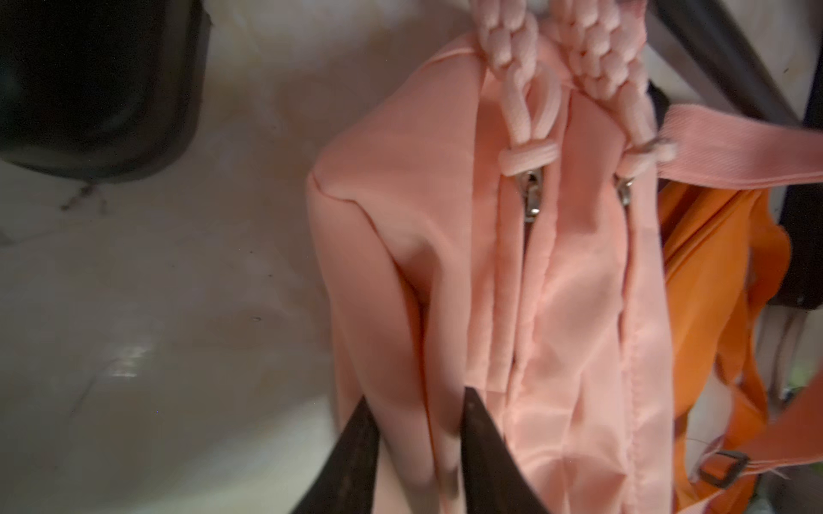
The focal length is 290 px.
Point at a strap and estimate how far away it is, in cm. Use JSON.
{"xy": [735, 152], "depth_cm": 16.0}
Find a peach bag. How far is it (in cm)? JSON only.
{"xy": [544, 330], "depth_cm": 8.9}
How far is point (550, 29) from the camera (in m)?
0.086
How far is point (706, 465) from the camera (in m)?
0.295
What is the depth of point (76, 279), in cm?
6.9
